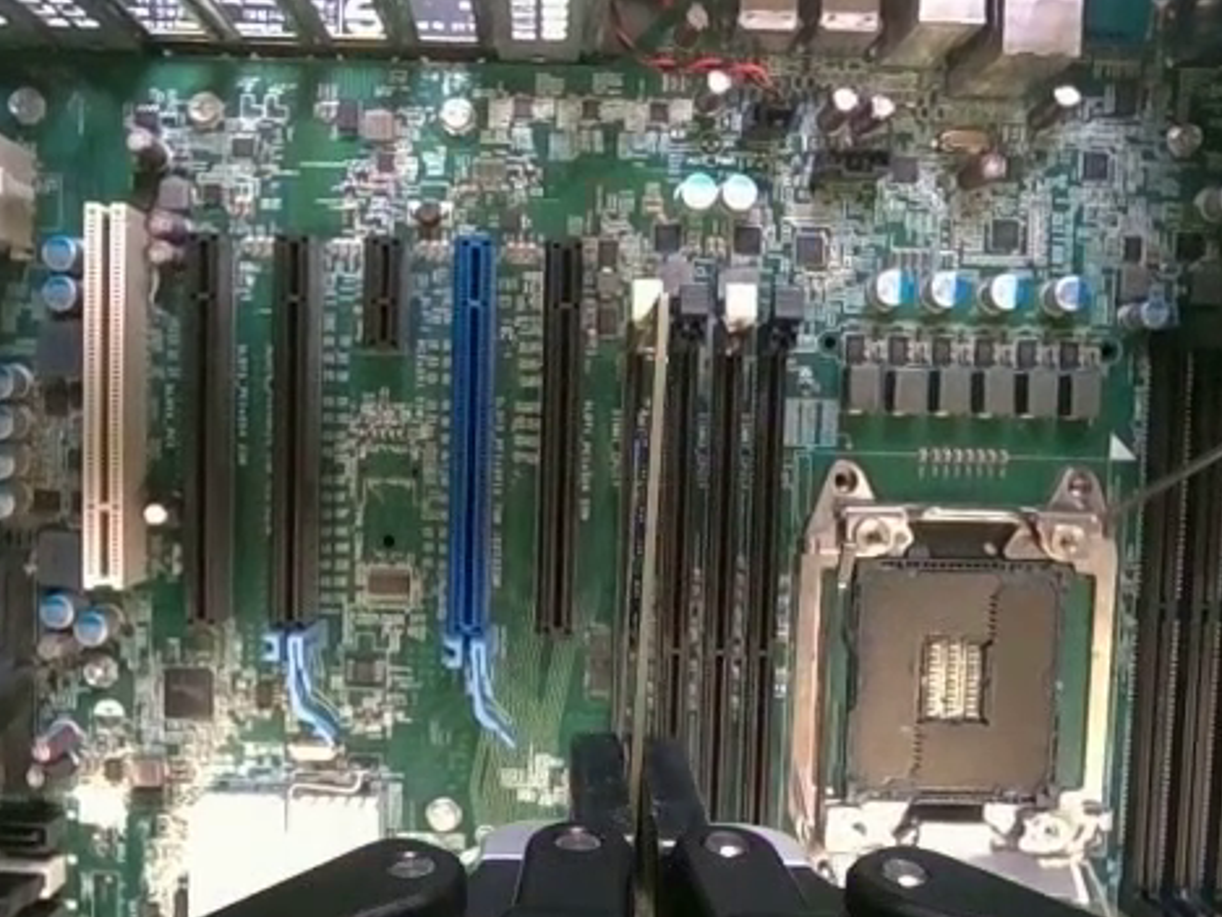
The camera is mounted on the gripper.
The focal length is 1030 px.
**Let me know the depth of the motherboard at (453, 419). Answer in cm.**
23.6 centimetres

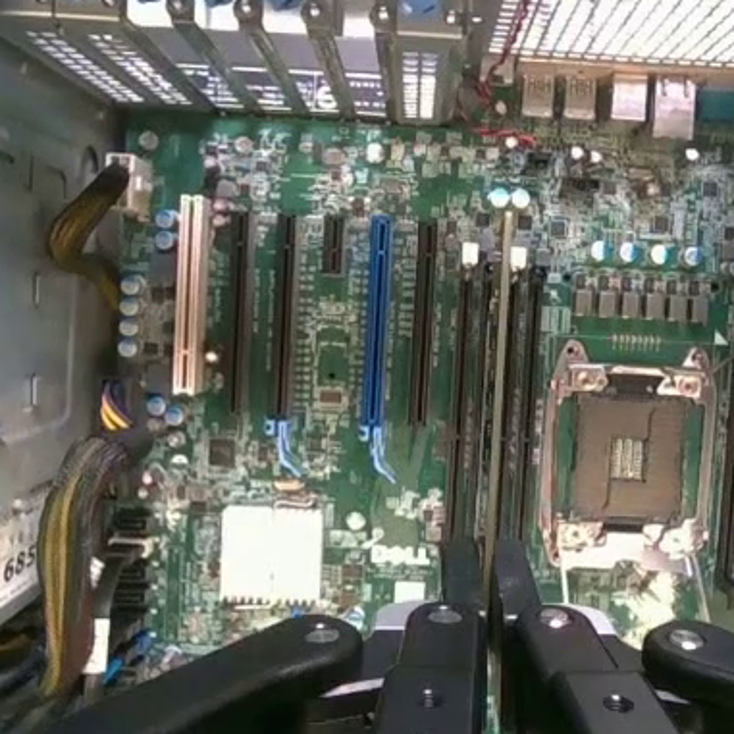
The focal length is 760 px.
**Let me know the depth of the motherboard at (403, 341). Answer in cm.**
33.5 centimetres

